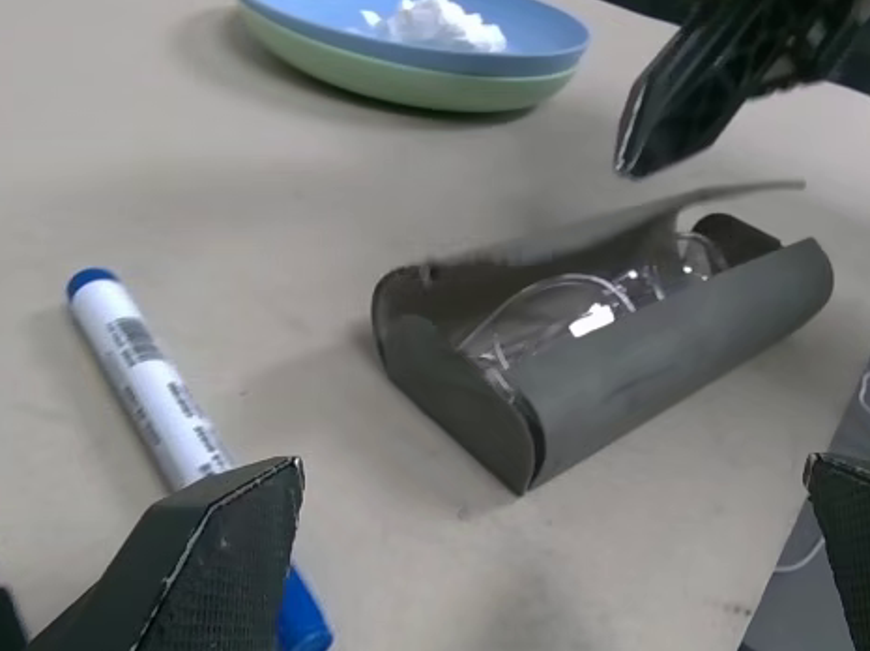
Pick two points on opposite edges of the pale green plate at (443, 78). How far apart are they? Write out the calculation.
True size ≈ 12.1 cm
Edge pixels: (261, 42), (547, 99)
Size in the image = sqrt((547 - 261)^2 + (99 - 42)^2) = 292 px
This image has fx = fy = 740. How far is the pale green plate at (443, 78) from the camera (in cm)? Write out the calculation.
Depth = focal length * true size / size in the image = 740 * 12.1 / 292 = 30.7 cm
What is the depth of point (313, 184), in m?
0.24
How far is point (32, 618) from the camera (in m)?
0.11
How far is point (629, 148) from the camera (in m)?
0.22
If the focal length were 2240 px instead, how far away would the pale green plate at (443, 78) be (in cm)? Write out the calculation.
Depth = focal length * true size / size in the image = 2240 * 12.1 / 292 = 92.8 cm
